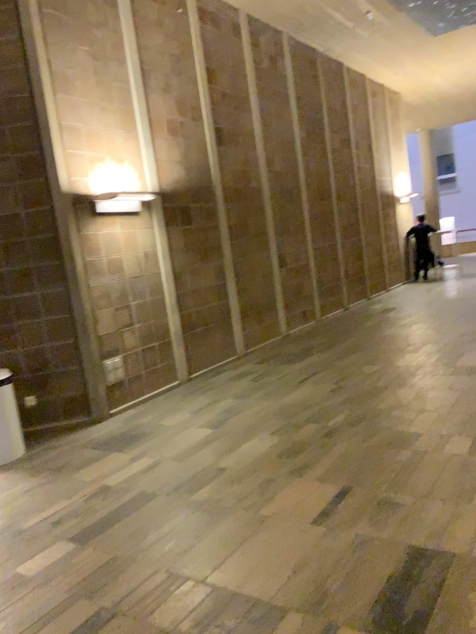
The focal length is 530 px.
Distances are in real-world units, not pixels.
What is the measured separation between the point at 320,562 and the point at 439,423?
5.87ft

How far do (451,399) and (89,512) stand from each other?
113 inches

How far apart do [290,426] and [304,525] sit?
151 cm

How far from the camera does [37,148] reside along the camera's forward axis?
4.74 meters

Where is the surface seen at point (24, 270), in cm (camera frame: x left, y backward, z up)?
(191, -474, 36)

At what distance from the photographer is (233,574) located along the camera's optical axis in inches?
93.9

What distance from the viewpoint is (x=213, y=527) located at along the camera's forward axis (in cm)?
282

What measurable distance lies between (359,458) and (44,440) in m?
2.82

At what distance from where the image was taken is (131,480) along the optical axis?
3584 millimetres

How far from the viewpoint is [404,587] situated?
2141mm

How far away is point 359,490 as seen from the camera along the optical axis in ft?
9.80

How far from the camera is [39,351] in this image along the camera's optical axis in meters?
4.80

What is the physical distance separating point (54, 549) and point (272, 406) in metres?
2.39

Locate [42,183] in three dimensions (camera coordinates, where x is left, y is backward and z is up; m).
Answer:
(1.77, -4.79, 1.15)

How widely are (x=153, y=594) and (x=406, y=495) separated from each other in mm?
1415

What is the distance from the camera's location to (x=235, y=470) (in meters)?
3.50

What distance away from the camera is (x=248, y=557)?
2.50m

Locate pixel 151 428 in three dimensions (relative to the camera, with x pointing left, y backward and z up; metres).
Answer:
(0.75, -4.61, -1.04)
